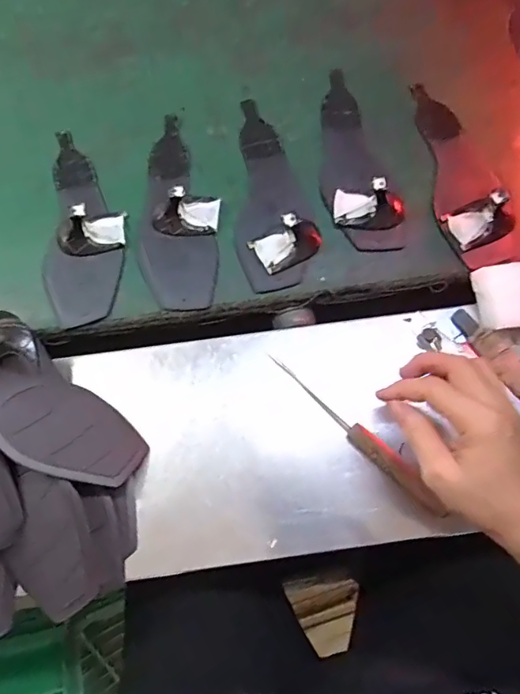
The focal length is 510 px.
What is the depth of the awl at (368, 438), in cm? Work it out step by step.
Endpoints: (270, 356), (448, 514)
Actual span: about 20.4 cm
Apparent span = sqrt((448 - 270)^2 + (514 - 356)^2) = 238 px
Distance from the camera = focal length * actual span / apparent span = 510 * 20.4 / 238 = 43.7 cm
